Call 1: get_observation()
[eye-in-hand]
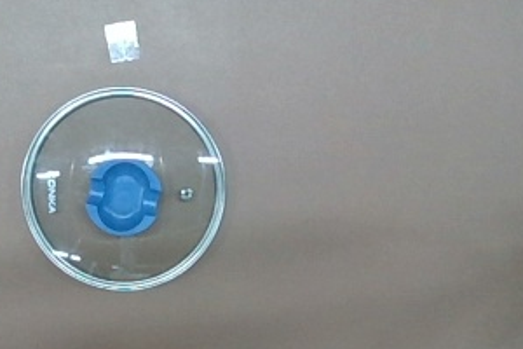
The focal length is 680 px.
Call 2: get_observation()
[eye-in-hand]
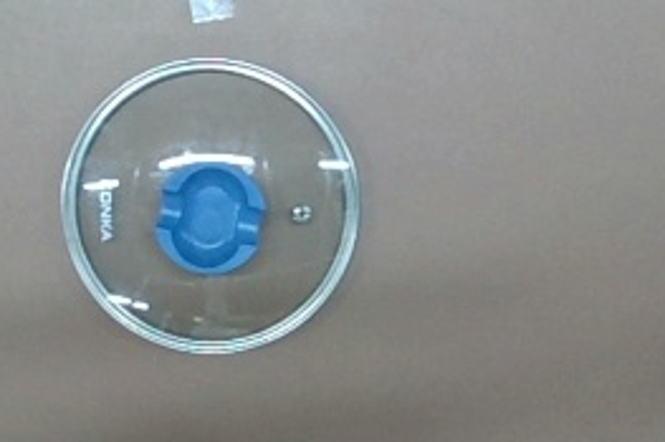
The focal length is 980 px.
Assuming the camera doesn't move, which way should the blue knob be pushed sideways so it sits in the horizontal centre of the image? right
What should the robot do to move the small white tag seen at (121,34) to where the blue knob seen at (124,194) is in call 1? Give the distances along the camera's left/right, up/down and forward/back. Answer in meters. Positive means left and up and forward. (-0.004, -0.132, -0.020)
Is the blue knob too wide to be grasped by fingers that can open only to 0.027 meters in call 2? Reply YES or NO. YES
